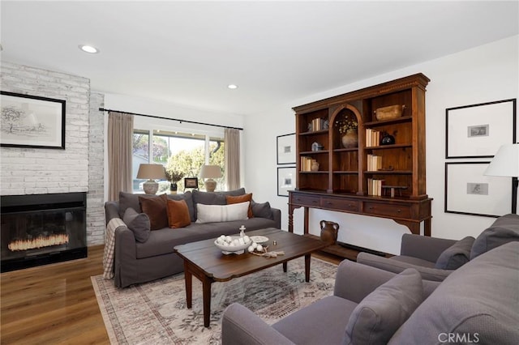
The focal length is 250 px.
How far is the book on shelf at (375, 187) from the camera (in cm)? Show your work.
Endpoints: (375, 179), (375, 196)
Real span ≈ 22.9 cm
Span in pixels = 196 - 179 = 17 px
Depth = focal length × real span / span in pixels = 250 × 22.9 / 17 = 336.8 cm
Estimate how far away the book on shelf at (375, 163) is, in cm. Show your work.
Endpoints: (374, 154), (374, 171)
Real span ≈ 22.1 cm
Span in pixels = 171 - 154 = 17 px
Depth = focal length × real span / span in pixels = 250 × 22.1 / 17 = 325.0 cm
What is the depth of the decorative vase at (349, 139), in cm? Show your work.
Endpoints: (349, 129), (349, 148)
Real span ≈ 27.0 cm
Span in pixels = 148 - 129 = 19 px
Depth = focal length × real span / span in pixels = 250 × 27.0 / 19 = 355.3 cm
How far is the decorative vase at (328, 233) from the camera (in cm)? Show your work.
Endpoints: (329, 221), (329, 244)
Real span ≈ 35.3 cm
Span in pixels = 244 - 221 = 23 px
Depth = focal length × real span / span in pixels = 250 × 35.3 / 23 = 383.7 cm
